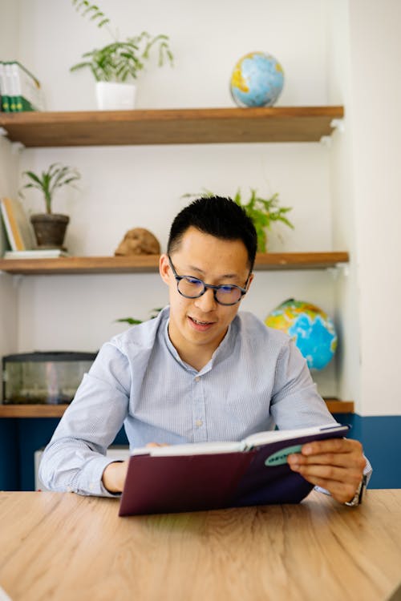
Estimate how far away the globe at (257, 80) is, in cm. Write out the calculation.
Endpoints: (256, 52), (256, 107)
Real span ≈ 23.7 cm
Span in pixels = 107 − 52 = 55 px
Focal length ≈ 660 px
Distance from the camera = focal length × real span ÷ span in pixels = 660 × 23.7 ÷ 55 = 284.4 cm
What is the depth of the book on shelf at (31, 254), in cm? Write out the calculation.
Endpoints: (3, 256), (66, 253)
Real span ≈ 27.0 cm
Span in pixels = √((66 − 3)² + (256 − 253)²) = 63 px
Distance from the camera = focal length × real span ÷ span in pixels = 660 × 27.0 ÷ 63 = 282.9 cm
